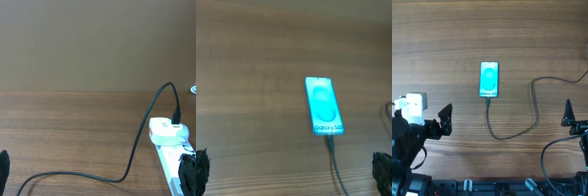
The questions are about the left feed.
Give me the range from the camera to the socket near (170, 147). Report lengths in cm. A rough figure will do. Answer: 34 cm
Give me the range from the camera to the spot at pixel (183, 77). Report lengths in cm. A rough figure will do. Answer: 62 cm
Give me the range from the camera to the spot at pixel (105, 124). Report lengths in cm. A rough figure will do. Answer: 45 cm
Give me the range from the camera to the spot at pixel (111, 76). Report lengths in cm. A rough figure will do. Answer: 63 cm
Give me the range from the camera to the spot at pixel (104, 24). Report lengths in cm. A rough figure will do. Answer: 55 cm
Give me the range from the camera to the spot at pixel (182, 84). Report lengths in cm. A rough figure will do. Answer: 64 cm
